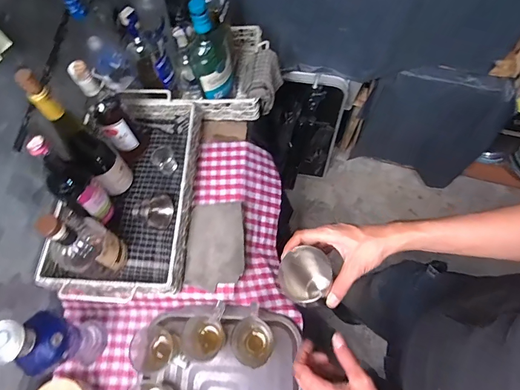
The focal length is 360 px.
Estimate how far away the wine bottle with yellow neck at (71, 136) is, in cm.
64.2
